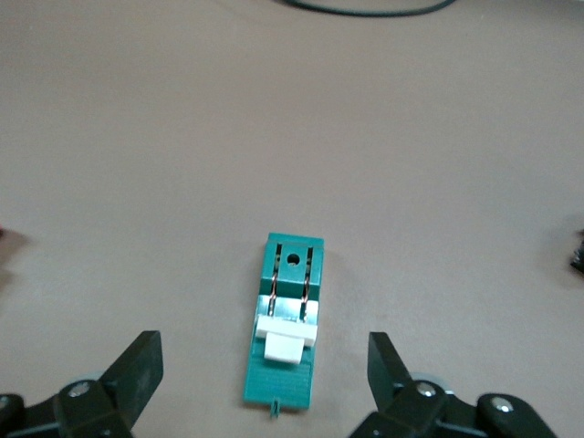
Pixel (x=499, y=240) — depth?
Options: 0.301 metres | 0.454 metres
0.301 metres
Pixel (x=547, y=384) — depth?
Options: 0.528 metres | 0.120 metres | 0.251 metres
0.251 metres
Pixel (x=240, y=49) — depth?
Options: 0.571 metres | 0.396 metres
0.396 metres
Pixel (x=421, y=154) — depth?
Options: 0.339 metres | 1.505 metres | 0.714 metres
0.339 metres
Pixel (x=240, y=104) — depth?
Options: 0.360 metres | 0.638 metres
0.360 metres
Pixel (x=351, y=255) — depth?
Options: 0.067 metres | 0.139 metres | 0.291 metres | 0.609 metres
0.291 metres
